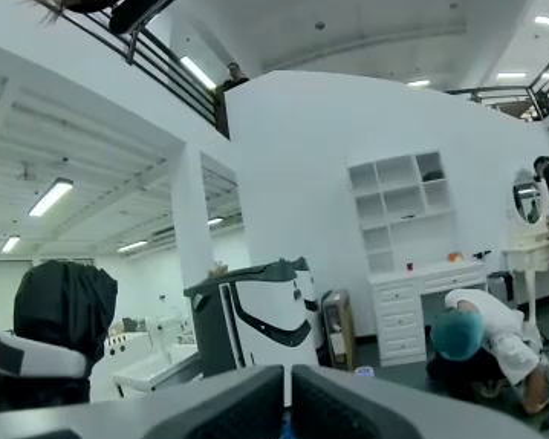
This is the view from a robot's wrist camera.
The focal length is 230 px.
### Please report the distance between the lens and the point at (x=190, y=100). Use centimeters. Answer in a sentence.
The distance between the lens and the point at (x=190, y=100) is 271 centimeters.

### The point at (x=300, y=240) or the point at (x=153, y=231), farther from camera? Answer in a sentence.
Of the two, the point at (x=300, y=240) and the point at (x=153, y=231), the farther is the point at (x=153, y=231).

### The point at (x=161, y=161) is further than the point at (x=358, y=363) by how much? Use centimeters. Answer in a sentence.
With the point at (x=358, y=363) set to zero depth, the point at (x=161, y=161) sits at 100 centimeters.

### Which would the camera see as farther away: the point at (x=173, y=354) or the point at (x=138, y=245)? Answer in a sentence.
Of the point at (x=173, y=354) and the point at (x=138, y=245), the camera is farther from the point at (x=138, y=245).

